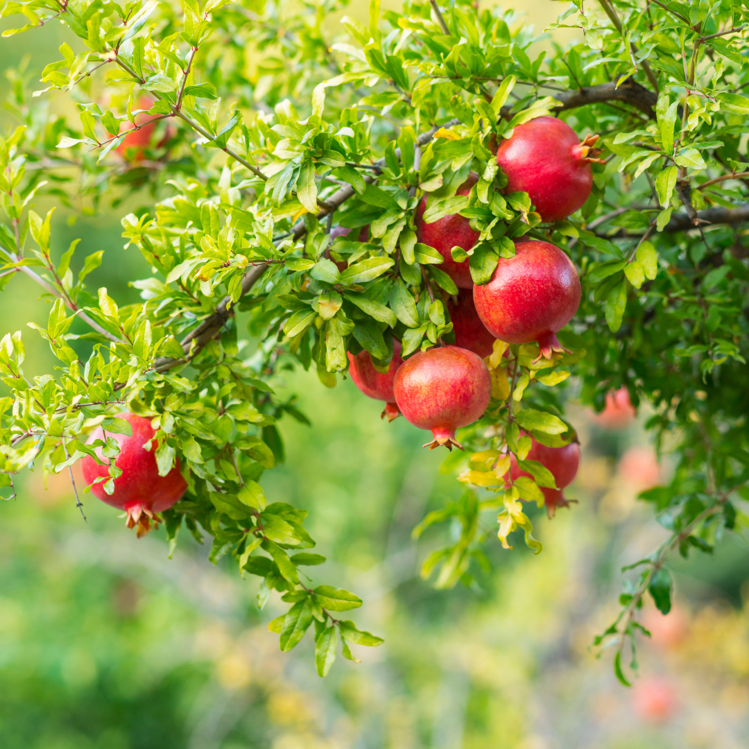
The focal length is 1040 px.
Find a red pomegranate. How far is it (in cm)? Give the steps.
Location: (134, 476)
Edge pixels: (100, 427), (157, 523)
Span in the image = sqrt((157 - 100)^2 + (523 - 427)^2) = 112 px
Actual span: about 9.3 cm
Distance from the camera = focal length * actual span / span in the image = 1040 * 9.3 / 112 = 86.4 cm
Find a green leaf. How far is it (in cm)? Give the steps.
Location: (326, 650)
Edge pixels: (321, 675), (329, 627)
Span in the image = sqrt((329 - 321)^2 + (675 - 627)^2) = 49 px
Actual span: about 4.1 cm
Distance from the camera = focal length * actual span / span in the image = 1040 * 4.1 / 49 = 87.0 cm
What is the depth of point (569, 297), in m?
0.814
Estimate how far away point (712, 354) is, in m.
0.979
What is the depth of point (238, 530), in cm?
88.0
